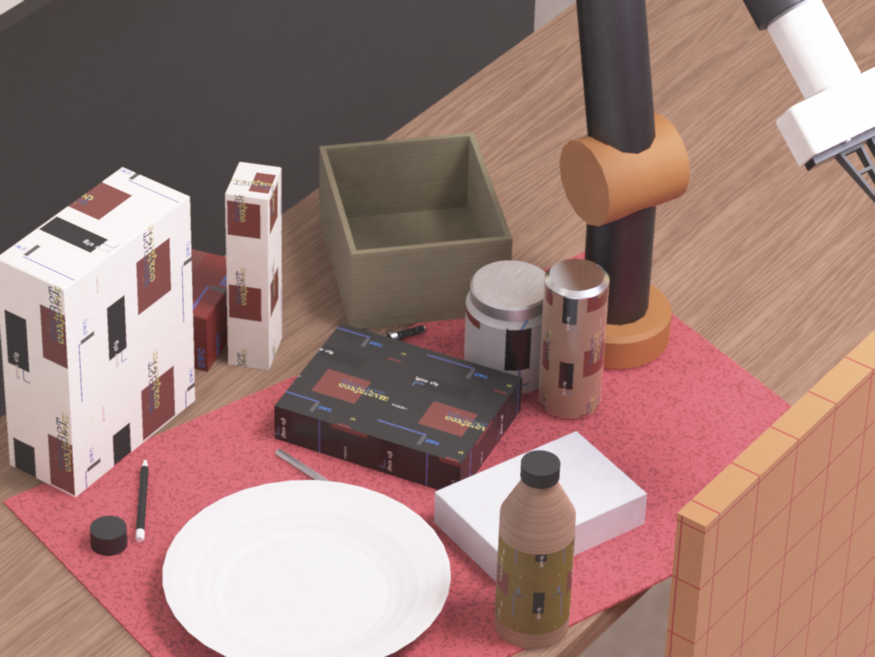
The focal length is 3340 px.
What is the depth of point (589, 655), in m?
3.540
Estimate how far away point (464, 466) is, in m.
2.698
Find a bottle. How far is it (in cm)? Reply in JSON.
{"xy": [535, 556], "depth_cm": 250.9}
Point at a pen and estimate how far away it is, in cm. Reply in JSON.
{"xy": [142, 502], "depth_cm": 268.2}
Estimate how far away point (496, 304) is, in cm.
275.8
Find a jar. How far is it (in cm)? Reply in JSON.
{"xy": [506, 320], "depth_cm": 276.1}
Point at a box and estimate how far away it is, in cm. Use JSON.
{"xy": [97, 330], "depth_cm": 263.0}
